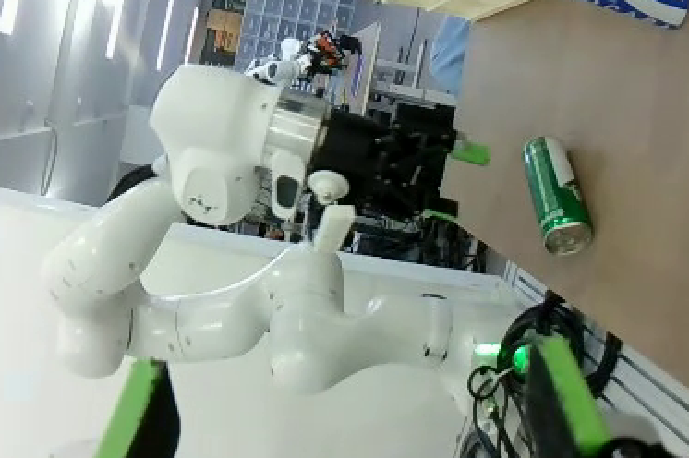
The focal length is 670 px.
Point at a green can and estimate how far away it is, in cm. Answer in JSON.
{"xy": [564, 218], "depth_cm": 61.3}
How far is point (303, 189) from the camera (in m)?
0.665
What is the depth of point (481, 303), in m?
1.001
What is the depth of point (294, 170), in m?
0.662
